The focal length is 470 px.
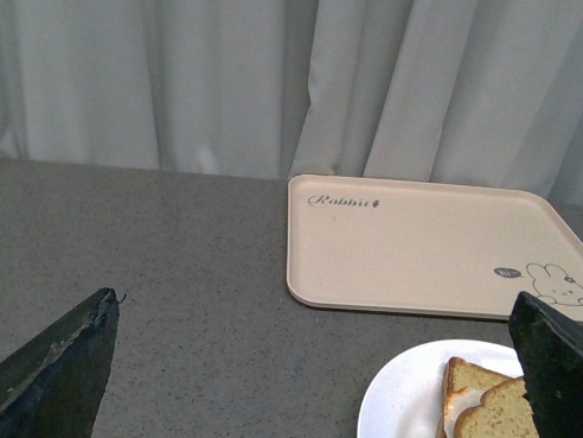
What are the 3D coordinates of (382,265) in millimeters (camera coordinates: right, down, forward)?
(104, 54, 555)

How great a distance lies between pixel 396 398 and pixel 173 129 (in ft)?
1.535

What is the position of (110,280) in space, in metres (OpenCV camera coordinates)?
(-0.193, 0.066, 0.493)

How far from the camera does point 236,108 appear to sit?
0.643m

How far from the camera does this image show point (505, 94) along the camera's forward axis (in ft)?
2.060

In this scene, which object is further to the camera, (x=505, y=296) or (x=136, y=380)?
(x=505, y=296)

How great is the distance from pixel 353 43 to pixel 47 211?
0.440 m

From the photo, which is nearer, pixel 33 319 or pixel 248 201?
pixel 33 319

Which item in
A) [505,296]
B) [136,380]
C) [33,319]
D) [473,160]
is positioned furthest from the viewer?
[473,160]

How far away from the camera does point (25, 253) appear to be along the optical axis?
0.519 meters

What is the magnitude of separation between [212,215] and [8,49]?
35.9 centimetres

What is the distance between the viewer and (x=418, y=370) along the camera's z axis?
15.74 inches

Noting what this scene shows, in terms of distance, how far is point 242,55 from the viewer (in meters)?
0.599

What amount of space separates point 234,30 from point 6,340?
16.80 inches

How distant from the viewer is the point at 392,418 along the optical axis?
36.6 centimetres

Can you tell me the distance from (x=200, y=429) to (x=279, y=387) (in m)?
0.074

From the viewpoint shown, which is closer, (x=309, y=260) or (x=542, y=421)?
(x=542, y=421)

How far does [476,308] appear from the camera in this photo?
20.15 inches

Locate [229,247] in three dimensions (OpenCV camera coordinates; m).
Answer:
(-0.074, 0.034, 0.560)

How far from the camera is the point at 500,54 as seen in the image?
0.601m

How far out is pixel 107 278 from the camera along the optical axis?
0.496 metres

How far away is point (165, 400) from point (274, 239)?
250 millimetres

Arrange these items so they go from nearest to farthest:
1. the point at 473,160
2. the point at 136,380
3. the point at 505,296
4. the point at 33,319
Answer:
the point at 136,380, the point at 33,319, the point at 505,296, the point at 473,160
